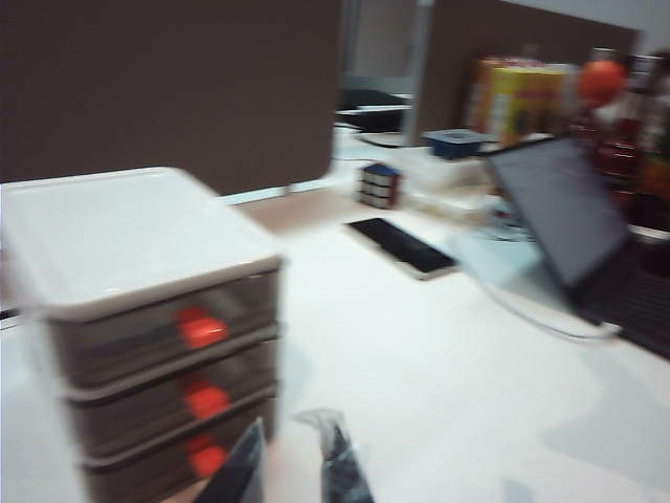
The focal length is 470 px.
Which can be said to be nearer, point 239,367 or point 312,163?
point 239,367

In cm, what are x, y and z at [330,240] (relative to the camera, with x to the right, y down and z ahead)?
(-1.9, -1.7, 67.4)

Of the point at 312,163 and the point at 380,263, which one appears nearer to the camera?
the point at 380,263

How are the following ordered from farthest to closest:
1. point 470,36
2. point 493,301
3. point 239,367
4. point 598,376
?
1. point 470,36
2. point 493,301
3. point 598,376
4. point 239,367

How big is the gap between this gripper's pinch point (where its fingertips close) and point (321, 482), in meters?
0.254

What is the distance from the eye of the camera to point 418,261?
62.1 cm

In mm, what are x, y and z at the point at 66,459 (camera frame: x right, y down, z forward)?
(-187, 139, 321)

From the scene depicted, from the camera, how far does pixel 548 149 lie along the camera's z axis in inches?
28.12

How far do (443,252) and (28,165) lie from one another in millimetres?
503

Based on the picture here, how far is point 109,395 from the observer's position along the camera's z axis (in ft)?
0.818

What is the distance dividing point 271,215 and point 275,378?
0.426 metres

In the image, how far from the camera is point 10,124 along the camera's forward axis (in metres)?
0.479

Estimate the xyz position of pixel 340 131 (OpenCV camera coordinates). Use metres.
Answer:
(-0.009, -0.330, 1.295)

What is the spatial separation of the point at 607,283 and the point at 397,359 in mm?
340

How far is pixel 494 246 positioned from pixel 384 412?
0.401 metres

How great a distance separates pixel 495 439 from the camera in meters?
0.379

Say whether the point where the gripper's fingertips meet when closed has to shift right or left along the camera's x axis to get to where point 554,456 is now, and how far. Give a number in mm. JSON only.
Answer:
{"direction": "right", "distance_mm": 172}

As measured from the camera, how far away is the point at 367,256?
0.642 m

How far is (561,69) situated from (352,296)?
74.3cm

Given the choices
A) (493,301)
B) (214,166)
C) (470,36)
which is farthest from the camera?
(470,36)

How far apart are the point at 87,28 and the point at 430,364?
481mm

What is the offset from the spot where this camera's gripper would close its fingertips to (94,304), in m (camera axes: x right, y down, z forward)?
(-0.109, -0.013, 0.133)

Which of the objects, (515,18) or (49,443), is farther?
(515,18)

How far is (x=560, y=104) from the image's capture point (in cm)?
97.5

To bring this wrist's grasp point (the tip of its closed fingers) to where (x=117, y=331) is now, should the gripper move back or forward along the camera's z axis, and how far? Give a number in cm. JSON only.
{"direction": "forward", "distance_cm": 14.6}

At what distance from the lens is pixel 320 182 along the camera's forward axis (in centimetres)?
89.3

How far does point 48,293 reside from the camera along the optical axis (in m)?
0.221
